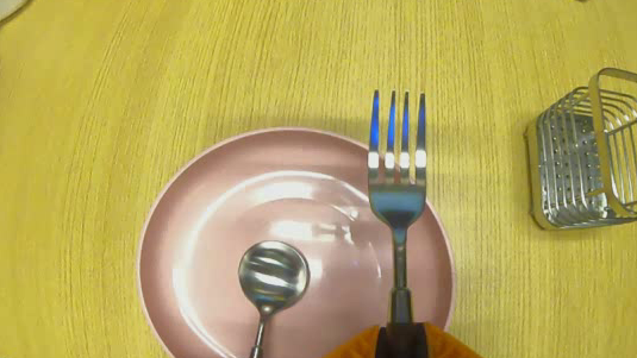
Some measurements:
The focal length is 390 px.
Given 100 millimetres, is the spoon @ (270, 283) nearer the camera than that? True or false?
false
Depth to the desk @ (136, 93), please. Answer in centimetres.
around 29.0 centimetres
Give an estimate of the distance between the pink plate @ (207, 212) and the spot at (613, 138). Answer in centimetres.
around 32.5 centimetres
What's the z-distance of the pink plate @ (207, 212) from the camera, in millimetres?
around 252 millimetres
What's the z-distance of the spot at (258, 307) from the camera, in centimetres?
around 23.0 centimetres
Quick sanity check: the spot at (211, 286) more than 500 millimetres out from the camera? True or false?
false
